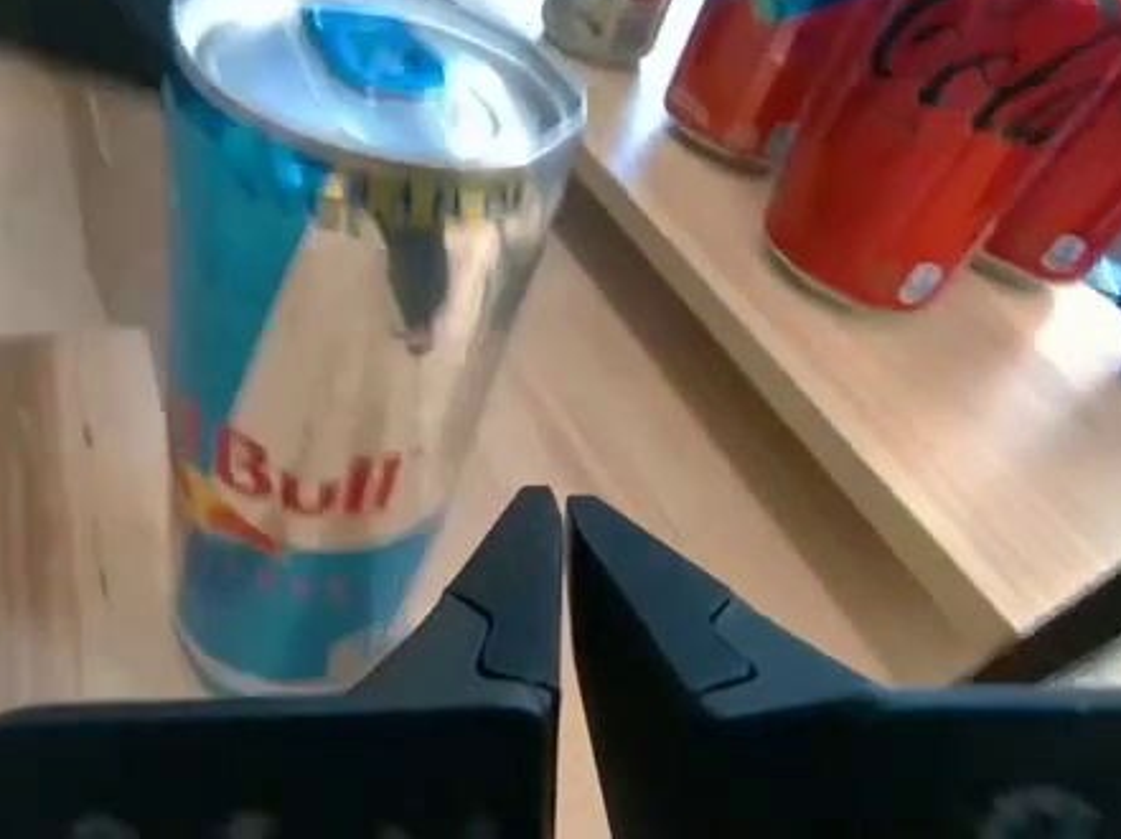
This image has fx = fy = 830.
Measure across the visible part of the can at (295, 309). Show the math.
Real span: about 4.9 cm
Edge pixels: (168, 311), (518, 308)
Span in the image = sqrt((518 - 168)^2 + (311 - 308)^2) = 350 px
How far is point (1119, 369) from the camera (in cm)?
28.9
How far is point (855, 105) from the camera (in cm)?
24.1
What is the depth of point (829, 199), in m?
0.25
